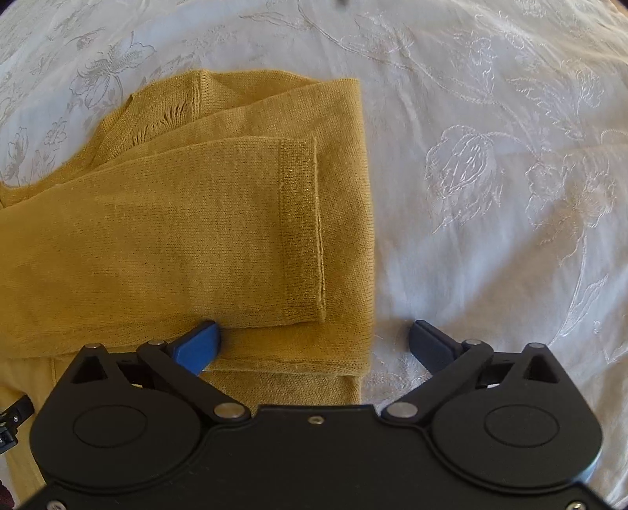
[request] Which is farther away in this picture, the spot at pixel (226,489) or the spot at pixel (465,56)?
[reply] the spot at pixel (465,56)
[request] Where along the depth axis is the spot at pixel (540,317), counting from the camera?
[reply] 12.5 centimetres
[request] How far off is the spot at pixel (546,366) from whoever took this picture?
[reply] 6.3 centimetres
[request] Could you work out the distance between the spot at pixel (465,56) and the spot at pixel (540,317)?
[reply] 17.2 centimetres
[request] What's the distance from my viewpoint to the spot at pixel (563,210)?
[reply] 12.8 centimetres
